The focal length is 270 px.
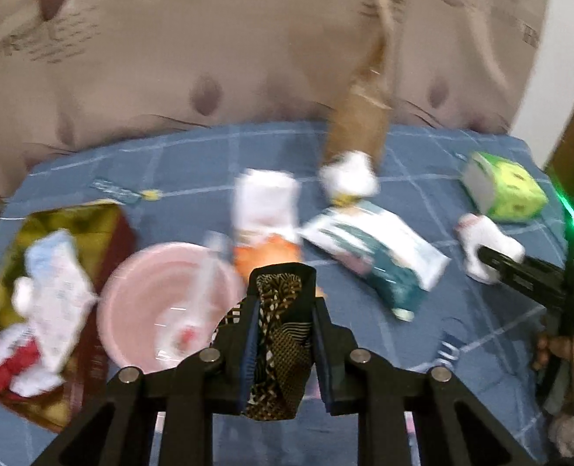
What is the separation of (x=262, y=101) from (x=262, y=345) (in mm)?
417

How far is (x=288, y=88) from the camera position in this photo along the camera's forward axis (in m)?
0.404

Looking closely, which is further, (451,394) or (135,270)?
(135,270)

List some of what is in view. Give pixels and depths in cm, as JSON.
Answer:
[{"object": "white folded towel", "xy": [265, 201], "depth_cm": 23.8}, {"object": "dark patterned cloth", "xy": [278, 346], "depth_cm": 9.7}, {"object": "pink cup", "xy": [158, 311], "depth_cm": 19.4}]

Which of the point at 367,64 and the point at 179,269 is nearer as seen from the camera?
the point at 179,269

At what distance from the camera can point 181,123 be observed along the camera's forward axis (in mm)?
417

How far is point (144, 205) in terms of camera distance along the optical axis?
310 mm

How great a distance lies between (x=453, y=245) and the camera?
284 mm

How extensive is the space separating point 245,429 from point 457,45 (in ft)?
2.098

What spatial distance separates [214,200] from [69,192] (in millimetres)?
264

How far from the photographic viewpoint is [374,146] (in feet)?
0.992

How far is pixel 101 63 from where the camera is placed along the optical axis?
0.936 feet

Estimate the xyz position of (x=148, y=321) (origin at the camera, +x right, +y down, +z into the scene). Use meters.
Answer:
(-0.110, 0.070, 0.185)

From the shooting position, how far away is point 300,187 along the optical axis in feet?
1.107

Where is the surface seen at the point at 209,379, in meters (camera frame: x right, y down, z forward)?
(-0.022, 0.042, 0.066)

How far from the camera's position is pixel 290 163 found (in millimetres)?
367

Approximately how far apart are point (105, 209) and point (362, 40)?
44.0 cm

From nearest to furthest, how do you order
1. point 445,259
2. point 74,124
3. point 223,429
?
point 223,429 < point 445,259 < point 74,124
